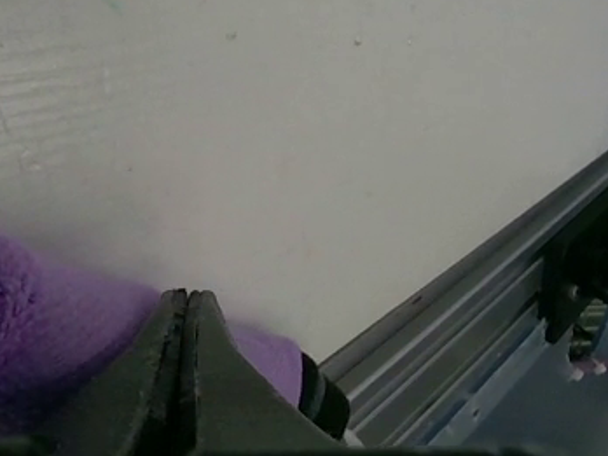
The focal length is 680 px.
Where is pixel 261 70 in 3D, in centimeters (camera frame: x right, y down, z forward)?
(-1.2, -4.4, 18.8)

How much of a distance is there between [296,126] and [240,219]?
0.033m

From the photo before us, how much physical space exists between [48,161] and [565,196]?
0.349 meters

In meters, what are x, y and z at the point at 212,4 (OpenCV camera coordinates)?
(-0.023, -0.056, 0.167)

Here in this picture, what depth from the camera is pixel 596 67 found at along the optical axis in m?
0.407

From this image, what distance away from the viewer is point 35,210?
143 millimetres

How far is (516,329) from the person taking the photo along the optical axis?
1.335 feet

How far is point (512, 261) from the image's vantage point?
37.4cm

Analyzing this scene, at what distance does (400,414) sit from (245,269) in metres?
0.143

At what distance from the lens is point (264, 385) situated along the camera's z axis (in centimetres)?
9.4

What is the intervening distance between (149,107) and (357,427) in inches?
6.84

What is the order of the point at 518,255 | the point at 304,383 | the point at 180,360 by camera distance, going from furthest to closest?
the point at 518,255 → the point at 304,383 → the point at 180,360

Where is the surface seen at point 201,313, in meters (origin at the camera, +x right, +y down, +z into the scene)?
(-0.019, 0.016, 0.125)

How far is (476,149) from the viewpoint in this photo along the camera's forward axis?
310 millimetres

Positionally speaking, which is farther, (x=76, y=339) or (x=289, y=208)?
(x=289, y=208)

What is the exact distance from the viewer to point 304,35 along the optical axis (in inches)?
7.80

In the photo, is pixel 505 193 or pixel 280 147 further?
pixel 505 193

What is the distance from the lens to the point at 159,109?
163 mm

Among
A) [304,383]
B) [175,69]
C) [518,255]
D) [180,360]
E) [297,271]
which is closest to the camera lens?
[180,360]

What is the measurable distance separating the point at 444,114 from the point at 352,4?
8.2 centimetres

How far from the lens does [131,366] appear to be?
0.098 meters

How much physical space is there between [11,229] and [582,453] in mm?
584
